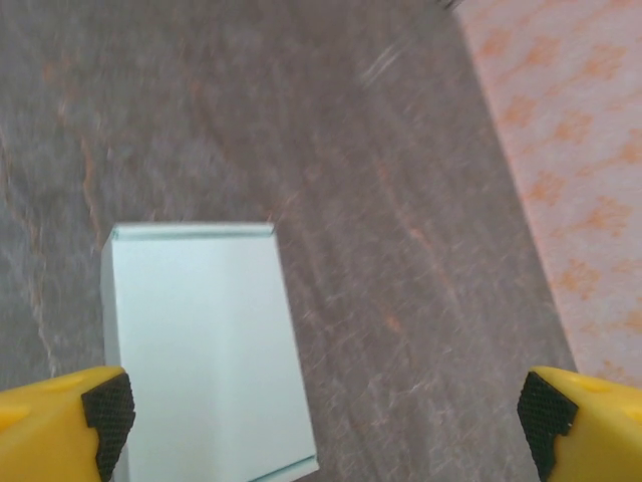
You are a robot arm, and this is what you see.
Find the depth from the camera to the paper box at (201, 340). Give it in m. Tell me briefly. Somewhere near 0.209 m.
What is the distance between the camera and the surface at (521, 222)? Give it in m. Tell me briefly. The depth is 0.593 m.
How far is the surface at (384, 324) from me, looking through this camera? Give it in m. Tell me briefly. Maybe 0.361 m.
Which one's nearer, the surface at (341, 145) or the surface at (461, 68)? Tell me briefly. The surface at (341, 145) is closest.
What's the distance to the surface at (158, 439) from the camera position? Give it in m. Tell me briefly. Looks like 0.182 m.
